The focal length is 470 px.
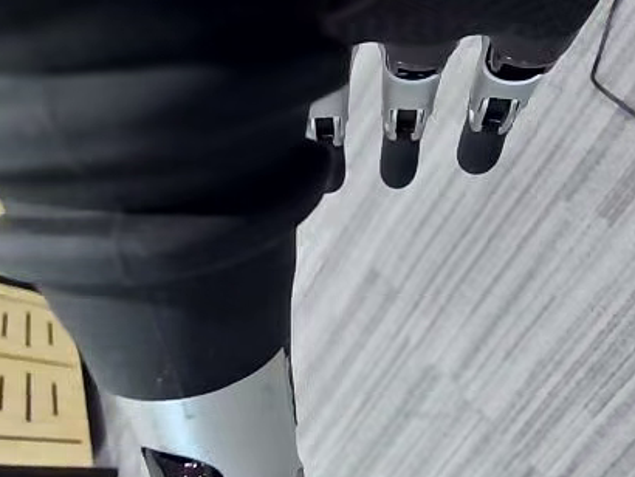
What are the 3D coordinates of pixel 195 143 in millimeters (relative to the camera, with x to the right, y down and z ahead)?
(-13, -10, 53)

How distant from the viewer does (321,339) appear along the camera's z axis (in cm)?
106.6

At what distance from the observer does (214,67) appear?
0.050 meters

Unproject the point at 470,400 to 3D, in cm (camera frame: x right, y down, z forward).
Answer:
(25.6, 26.9, 75.3)

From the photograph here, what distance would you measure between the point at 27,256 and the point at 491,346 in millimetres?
789

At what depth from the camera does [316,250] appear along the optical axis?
1.192 m

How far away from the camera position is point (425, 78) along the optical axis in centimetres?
14.7

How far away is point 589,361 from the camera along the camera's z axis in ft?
2.111

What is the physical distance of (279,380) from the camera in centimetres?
8.3

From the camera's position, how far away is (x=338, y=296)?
1.073 metres

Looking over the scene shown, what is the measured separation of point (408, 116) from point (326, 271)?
0.978 metres

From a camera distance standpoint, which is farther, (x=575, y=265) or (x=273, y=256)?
(x=575, y=265)

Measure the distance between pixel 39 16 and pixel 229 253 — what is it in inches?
1.25

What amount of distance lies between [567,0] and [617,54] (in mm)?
829

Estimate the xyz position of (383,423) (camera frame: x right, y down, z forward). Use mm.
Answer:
(127, 354, 864)

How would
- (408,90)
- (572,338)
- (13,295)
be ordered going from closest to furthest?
1. (408,90)
2. (572,338)
3. (13,295)

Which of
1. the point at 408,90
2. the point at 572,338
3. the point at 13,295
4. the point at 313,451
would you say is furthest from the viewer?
the point at 13,295

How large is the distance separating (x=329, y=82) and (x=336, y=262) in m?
1.058

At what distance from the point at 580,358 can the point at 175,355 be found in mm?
725

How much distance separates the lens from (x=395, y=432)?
0.836 m

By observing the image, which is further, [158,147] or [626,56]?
[626,56]

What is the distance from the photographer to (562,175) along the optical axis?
77.1 cm
